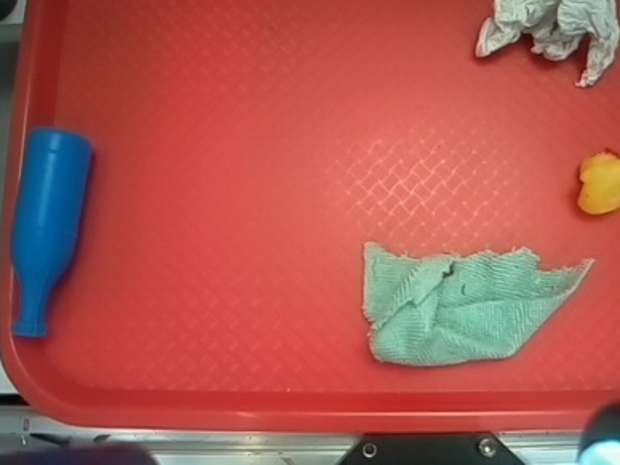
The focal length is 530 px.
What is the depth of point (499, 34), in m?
0.282
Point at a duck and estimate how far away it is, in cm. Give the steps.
Pixel: (606, 182)
Edges: (604, 215), (611, 154)
Span in the image = sqrt((611 - 604)**2 + (215 - 154)**2) = 61 px
Actual span ~ 3.2 cm
Depth = focal length * actual span / span in the image = 530 * 3.2 / 61 = 27.8 cm
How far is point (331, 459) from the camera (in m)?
0.277
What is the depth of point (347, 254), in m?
0.285
